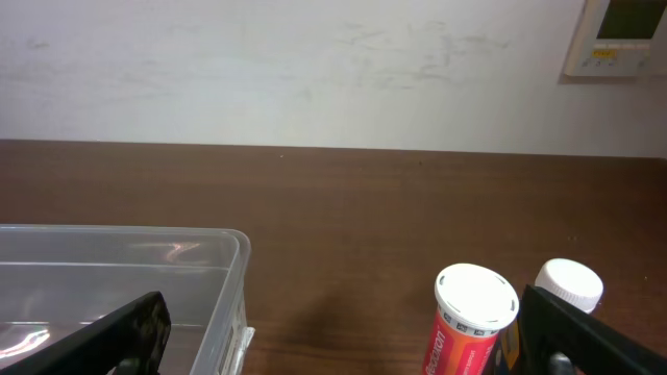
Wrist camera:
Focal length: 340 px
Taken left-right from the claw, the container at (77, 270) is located 7.7 inches left.
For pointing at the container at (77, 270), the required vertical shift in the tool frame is down.
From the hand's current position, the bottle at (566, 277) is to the right.
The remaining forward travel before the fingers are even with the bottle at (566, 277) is 3.1 inches.
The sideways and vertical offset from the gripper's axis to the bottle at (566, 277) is 5.2 inches right and 2.1 inches down.
